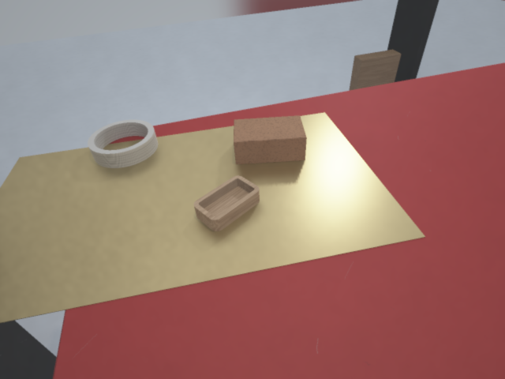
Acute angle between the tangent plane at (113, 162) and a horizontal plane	90°
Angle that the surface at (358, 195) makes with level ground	0°
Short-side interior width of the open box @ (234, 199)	30 mm
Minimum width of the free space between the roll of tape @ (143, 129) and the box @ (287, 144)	118 mm
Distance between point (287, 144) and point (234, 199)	105 mm
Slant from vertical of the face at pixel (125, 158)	0°
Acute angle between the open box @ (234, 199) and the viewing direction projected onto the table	48°
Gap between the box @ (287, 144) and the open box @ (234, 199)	46 mm
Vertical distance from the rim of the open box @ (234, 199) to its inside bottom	12 mm
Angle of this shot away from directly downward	49°
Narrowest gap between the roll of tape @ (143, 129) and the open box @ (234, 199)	141 mm
